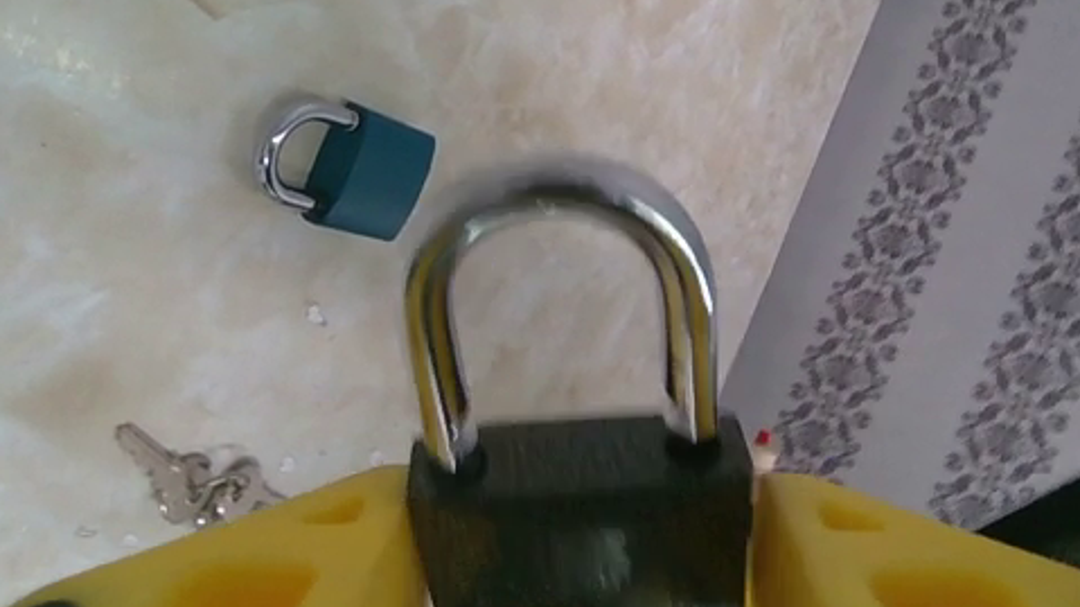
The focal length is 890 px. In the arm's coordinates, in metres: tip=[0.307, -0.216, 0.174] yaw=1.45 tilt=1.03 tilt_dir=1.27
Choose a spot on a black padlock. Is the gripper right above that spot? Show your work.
Black padlock: at (580, 535)
Going straight down, the gripper lands at: (592, 516)
Error right in the picture ~ -0.009 m
Error up in the picture ~ 0.010 m (as if seen from straight overhead; perspective puts the point's pixel below the landing spot)
Picture right, in the arm's axes = (cos(yaw), sin(yaw)) = (cos(1.45), sin(1.45)) = (0.121, 0.993)
Picture up, in the arm's axes = (-sin(yaw), cos(yaw)) = (-0.993, 0.121)
Move = error right * picture right + error up * picture up = -0.009 * (0.121, 0.993) + 0.010 * (-0.993, 0.121) = (-0.011, -0.008) m
Target = tip + move = (0.307, -0.216) + (-0.011, -0.008) = (0.296, -0.224) m
Length of the move = sqrt((-0.011)**2 + (-0.008)**2) = 0.014 m
Lined up (within 0.02 m)? 0.014 < 0.02, so yes
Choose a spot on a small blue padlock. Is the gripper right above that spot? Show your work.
Small blue padlock: at (355, 170)
Going straight down, the gripper lands at: (592, 516)
Error right in the picture ~ 0.097 m (as if seen from straight overhead; perspective puts the point's pixel left of the landing spot)
Error up in the picture ~ -0.060 m (as if seen from straight overhead; perspective puts the point's pixel above the landing spot)
Picture right, in the arm's axes = (cos(yaw), sin(yaw)) = (cos(1.45), sin(1.45)) = (0.121, 0.993)
Picture up, in the arm's axes = (-sin(yaw), cos(yaw)) = (-0.993, 0.121)
Move = error right * picture right + error up * picture up = 0.097 * (0.121, 0.993) + (-0.060) * (-0.993, 0.121) = (0.071, 0.089) m
Target = tip + move = (0.307, -0.216) + (0.071, 0.089) = (0.378, -0.127) m
Length of the move = sqrt(0.071**2 + 0.089**2) = 0.114 m
Lined up (within 0.02 m)? 0.114 >= 0.02, so no
